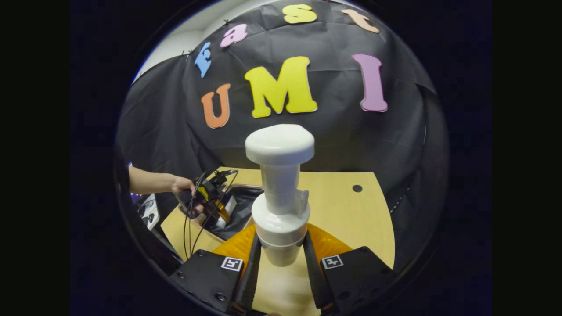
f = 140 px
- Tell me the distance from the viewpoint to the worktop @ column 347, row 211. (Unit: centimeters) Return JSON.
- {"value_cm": 53.2}
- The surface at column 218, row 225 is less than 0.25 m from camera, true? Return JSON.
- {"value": false}
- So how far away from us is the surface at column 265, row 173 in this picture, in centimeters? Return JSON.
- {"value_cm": 7.4}
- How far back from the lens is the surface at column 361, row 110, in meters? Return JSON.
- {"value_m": 0.550}
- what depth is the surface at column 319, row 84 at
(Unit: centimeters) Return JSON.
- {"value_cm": 55.2}
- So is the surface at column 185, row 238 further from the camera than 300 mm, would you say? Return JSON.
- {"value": true}
